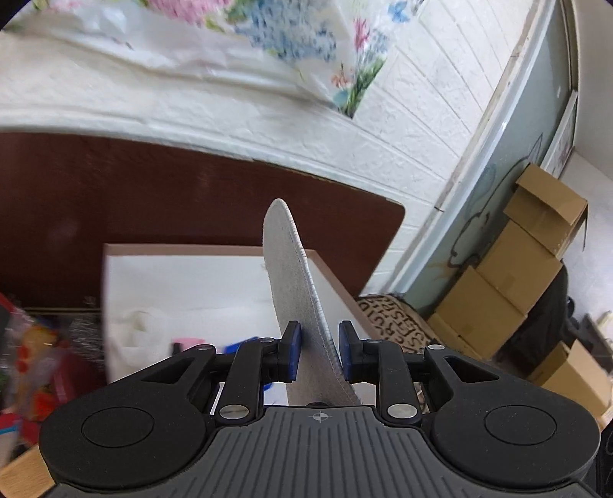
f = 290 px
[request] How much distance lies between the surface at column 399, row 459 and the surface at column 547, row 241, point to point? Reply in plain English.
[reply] roughly 122.5 cm
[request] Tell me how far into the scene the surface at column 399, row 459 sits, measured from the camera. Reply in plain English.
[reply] The surface at column 399, row 459 sits about 4.5 cm away.
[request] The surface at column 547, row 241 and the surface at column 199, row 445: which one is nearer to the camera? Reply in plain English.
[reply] Should be the surface at column 199, row 445.
